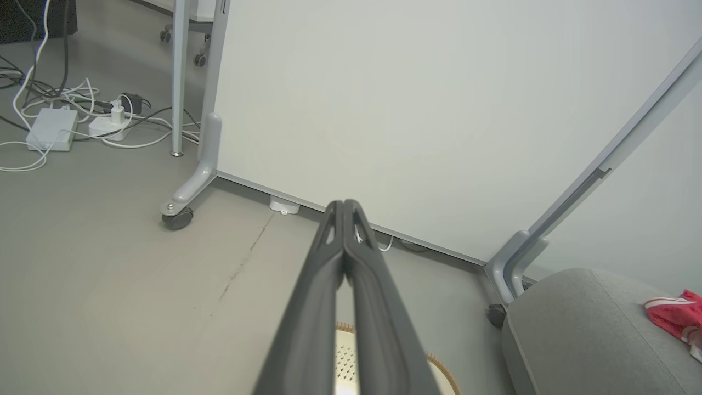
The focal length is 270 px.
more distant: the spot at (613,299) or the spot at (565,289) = the spot at (565,289)
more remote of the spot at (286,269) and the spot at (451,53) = the spot at (286,269)
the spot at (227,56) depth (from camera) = 25in
